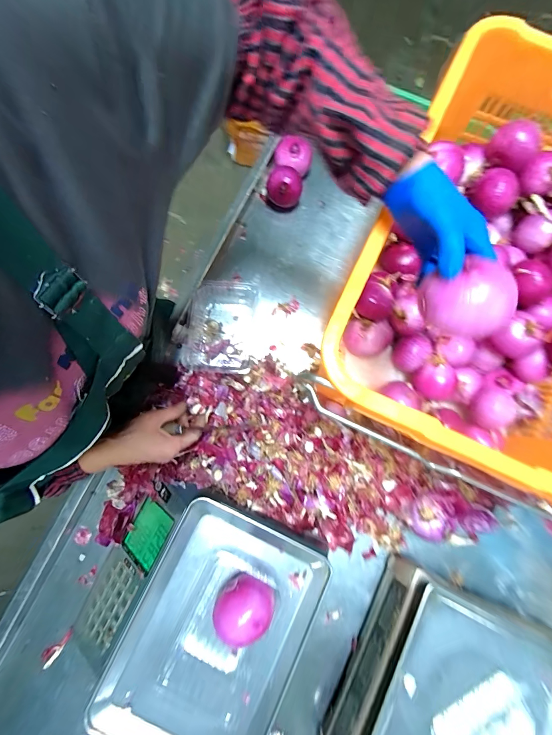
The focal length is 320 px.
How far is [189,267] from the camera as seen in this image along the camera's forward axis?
1401 mm

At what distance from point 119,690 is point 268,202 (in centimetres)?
85.8

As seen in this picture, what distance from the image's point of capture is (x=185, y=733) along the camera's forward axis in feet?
1.442

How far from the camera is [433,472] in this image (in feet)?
1.888

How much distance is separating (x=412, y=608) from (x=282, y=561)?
0.209 m

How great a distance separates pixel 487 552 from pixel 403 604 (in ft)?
0.725

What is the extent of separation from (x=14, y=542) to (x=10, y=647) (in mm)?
957

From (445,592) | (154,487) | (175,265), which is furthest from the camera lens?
(175,265)

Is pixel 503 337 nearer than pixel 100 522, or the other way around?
pixel 503 337

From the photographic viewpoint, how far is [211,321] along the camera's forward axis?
642 mm

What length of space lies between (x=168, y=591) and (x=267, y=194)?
739 millimetres

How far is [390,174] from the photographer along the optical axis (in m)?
0.312

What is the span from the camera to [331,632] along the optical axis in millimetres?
574

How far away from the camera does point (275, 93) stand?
312 millimetres

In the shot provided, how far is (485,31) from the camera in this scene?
430 mm

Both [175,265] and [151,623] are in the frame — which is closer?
[151,623]

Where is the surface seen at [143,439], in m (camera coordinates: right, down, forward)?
(-0.182, 0.099, 0.443)

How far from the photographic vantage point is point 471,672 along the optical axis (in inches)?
18.08

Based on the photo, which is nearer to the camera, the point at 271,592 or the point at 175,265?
the point at 271,592

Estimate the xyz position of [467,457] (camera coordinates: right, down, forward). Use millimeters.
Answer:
(206, 96, 346)

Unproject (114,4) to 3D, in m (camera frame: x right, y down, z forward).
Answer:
(-0.094, -0.212, 0.189)

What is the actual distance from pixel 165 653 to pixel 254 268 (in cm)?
64.9

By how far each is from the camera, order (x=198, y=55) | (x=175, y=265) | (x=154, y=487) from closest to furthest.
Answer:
1. (x=198, y=55)
2. (x=154, y=487)
3. (x=175, y=265)
